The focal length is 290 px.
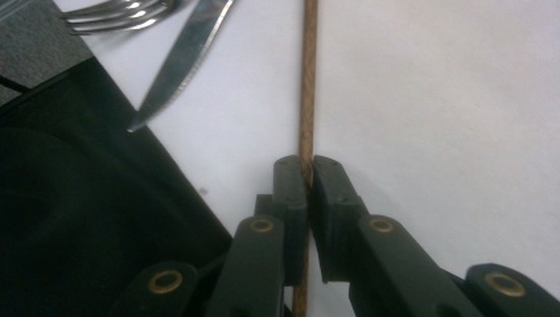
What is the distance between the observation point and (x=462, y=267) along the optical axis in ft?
0.35

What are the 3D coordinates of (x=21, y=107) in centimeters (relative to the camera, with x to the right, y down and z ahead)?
(-24.2, -4.8, 26.8)

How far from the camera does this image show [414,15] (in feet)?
0.44

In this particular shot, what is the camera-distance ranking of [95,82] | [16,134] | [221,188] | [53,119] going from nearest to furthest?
[221,188]
[16,134]
[53,119]
[95,82]

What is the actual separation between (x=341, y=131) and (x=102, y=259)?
0.13 metres

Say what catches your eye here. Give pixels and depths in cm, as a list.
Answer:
- brown chopstick (307,79): 12.5 cm

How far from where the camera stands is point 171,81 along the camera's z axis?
0.12m

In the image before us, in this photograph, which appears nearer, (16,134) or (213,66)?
(213,66)

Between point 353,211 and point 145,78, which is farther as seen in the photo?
point 145,78

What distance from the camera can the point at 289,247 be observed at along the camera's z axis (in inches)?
2.91

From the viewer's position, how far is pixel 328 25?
0.13m

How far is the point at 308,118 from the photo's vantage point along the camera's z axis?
12.0 centimetres

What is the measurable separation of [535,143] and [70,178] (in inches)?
9.26

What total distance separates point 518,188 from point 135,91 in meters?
0.16

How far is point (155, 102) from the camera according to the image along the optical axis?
123 mm

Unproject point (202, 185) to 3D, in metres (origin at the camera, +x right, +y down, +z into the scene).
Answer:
(-0.030, 0.011, 0.114)

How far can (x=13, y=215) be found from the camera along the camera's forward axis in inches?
5.98
